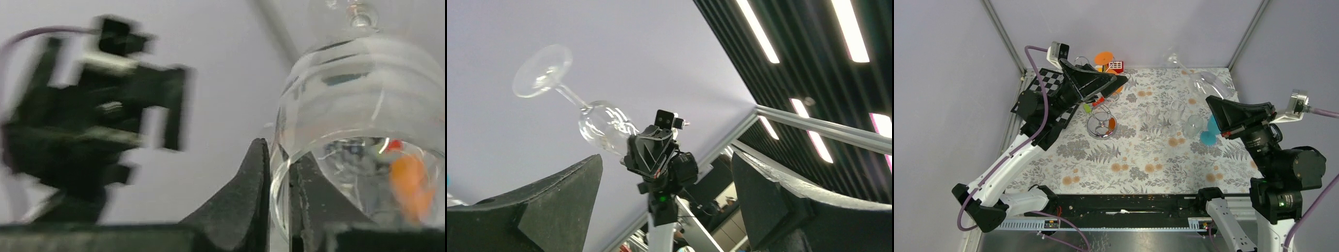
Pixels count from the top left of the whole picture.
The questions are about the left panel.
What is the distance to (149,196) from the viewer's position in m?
0.974

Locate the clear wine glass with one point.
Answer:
(372, 121)

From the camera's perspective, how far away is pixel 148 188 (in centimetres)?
97.4

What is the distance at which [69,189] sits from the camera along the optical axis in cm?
47.7

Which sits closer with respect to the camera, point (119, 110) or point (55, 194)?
point (119, 110)

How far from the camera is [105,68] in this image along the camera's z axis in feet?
1.444

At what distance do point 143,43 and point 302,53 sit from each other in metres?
0.726

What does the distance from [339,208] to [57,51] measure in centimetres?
37.2

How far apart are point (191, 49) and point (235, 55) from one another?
0.396ft

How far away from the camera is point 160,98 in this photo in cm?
41.7

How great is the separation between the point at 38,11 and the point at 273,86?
0.577m

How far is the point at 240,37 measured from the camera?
107.9cm

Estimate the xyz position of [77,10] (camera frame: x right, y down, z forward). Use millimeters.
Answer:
(-291, -237, 890)

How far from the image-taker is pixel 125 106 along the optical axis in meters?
0.415

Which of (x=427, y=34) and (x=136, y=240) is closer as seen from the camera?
(x=136, y=240)

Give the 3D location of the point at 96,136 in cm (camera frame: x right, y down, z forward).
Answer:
(-10.8, 0.9, 39.2)

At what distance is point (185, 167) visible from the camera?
3.326 ft

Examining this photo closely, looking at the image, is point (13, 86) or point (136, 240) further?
point (13, 86)
